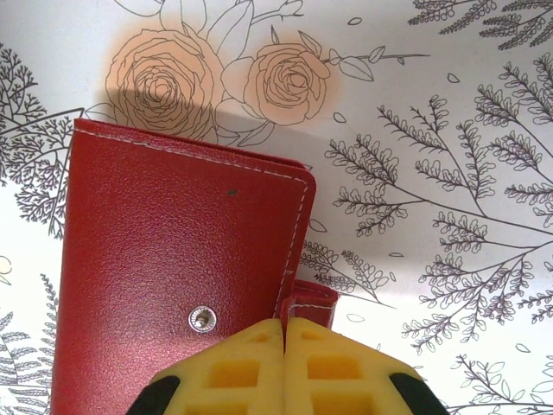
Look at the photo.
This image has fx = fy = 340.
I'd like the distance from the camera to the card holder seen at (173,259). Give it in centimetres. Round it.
10 cm
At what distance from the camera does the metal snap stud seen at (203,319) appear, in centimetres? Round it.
10 cm
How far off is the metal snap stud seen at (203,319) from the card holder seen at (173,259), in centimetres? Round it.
2 cm
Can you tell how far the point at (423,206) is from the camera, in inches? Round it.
4 in
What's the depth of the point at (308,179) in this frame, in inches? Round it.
4 in
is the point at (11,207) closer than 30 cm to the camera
yes
